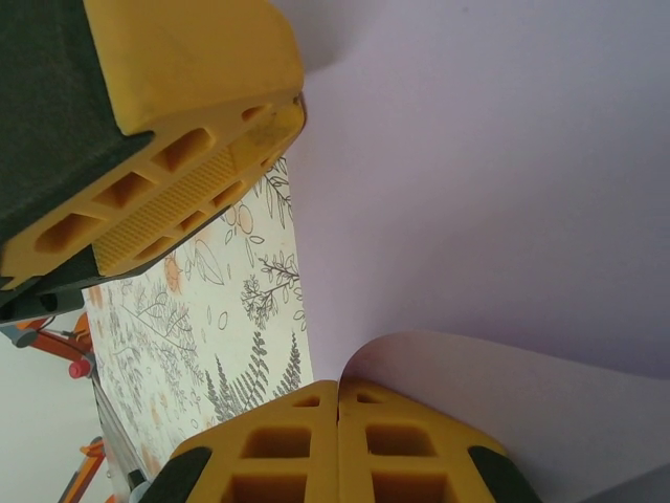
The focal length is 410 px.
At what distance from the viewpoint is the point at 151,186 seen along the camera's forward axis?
73mm

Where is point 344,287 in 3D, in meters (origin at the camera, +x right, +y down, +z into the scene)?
(0.002, 0.009, 0.100)

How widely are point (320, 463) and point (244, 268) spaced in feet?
0.29

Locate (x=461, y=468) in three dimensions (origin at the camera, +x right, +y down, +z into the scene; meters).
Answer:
(0.018, 0.031, 0.058)

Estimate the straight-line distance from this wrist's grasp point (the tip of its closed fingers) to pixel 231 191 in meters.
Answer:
0.06

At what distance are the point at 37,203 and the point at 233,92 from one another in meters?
0.03

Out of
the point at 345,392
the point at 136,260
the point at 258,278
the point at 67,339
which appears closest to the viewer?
the point at 345,392

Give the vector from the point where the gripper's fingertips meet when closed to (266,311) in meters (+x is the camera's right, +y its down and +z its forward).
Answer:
(-0.023, -0.014, 0.040)

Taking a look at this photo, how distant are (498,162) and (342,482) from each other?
52 millimetres

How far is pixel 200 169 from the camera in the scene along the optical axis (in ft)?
0.32

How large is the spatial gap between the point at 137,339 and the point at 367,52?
27.3 centimetres

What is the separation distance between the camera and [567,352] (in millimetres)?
62

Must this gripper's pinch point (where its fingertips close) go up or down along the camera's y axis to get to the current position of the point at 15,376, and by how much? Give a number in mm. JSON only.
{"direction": "down", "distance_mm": 122}

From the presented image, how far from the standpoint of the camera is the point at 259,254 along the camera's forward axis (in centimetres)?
13.0

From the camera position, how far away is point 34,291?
3.80 inches

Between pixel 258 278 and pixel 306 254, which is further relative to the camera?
pixel 258 278

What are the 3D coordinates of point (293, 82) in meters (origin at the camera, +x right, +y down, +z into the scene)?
(-0.008, -0.031, 0.075)

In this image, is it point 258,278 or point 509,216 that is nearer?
point 509,216

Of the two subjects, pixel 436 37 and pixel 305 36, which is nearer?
pixel 436 37

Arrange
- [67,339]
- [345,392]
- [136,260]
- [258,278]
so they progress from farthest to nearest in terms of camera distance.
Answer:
[67,339] → [258,278] → [136,260] → [345,392]

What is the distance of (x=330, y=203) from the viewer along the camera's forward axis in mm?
98

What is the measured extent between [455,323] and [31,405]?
2.072ft

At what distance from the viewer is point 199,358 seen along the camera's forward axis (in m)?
0.19

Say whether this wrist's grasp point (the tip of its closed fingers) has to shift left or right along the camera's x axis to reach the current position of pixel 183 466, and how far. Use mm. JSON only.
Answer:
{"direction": "left", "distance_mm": 23}

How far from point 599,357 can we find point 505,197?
0.03 m

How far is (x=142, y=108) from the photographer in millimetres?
53

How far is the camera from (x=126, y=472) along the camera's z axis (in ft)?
1.47
